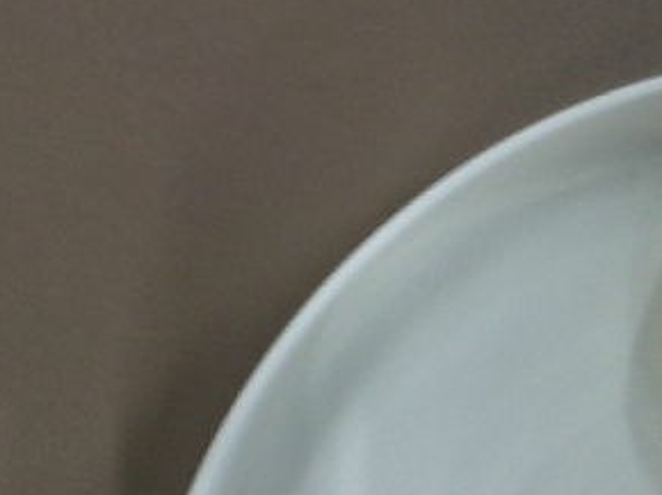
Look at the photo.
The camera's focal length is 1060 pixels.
1. So how far away from us is the spot at (421, 242) in this picture? (Unit: cm) Roughly is fine. Return JSON.
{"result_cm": 15}
2. Tell me how far into the scene the spot at (656, 272) sits, measured from the camera. (Unit: cm) Roughly is fine. Return JSON.
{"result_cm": 16}
3. What's the z-distance of the spot at (647, 393) from the camera? (Unit: cm) Roughly is fine. Return JSON.
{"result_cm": 16}
4. Looking at this photo, what's the depth of the spot at (437, 55)? (Unit: cm) Roughly is fine. Return JSON.
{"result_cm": 15}
5. What's the depth to the spot at (39, 439)? (Unit: cm) Roughly is fine. Return JSON.
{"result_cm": 15}
6. Work out how far the spot at (519, 372) is from the camera's viewpoint. (Unit: cm) Roughly is fine. Return JSON.
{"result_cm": 16}
